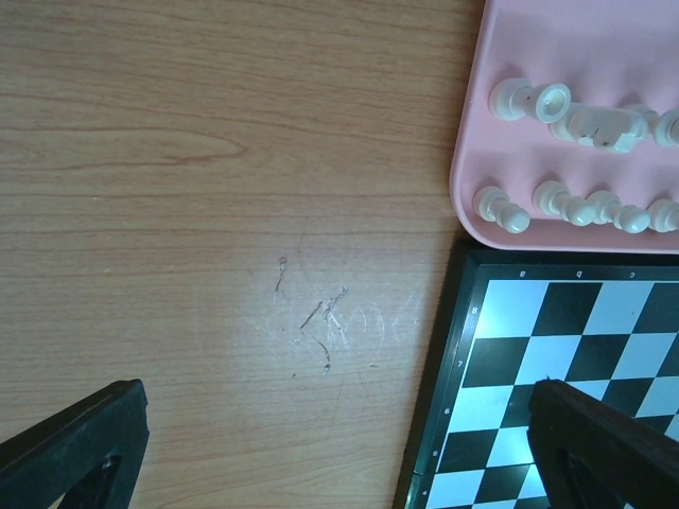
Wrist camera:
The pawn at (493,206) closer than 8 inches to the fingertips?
yes

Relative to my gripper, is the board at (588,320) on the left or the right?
right

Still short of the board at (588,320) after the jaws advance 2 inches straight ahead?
yes

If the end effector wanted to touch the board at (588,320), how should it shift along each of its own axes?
right: 5.1 inches, down: 1.9 inches and forward: 4.3 inches

